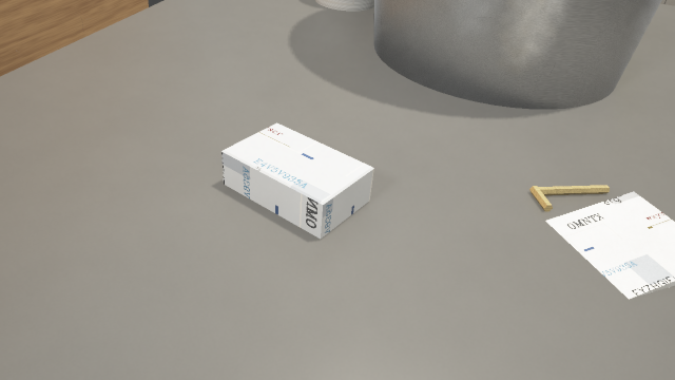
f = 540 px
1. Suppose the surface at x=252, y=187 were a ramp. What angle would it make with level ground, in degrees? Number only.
90
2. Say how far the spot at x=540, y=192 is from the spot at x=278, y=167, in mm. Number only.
132
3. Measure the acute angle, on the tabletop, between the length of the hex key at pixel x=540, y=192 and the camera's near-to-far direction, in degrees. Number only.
78
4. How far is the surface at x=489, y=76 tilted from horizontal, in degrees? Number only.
84
